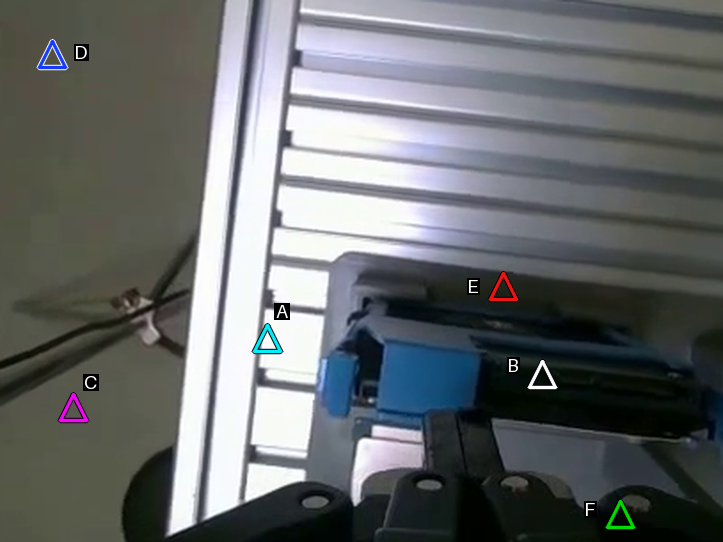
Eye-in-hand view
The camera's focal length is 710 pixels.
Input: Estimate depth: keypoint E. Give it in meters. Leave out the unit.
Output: 0.349
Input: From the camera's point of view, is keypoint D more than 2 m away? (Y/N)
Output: N
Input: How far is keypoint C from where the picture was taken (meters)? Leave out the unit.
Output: 1.217
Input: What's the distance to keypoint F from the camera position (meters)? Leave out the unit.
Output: 0.111
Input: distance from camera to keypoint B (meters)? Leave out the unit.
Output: 0.197
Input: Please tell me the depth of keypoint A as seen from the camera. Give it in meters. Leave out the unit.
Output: 0.362
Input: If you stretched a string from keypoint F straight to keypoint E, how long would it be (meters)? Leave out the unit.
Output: 0.241
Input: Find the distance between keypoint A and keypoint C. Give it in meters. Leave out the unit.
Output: 0.979
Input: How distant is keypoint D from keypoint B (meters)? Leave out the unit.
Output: 1.214
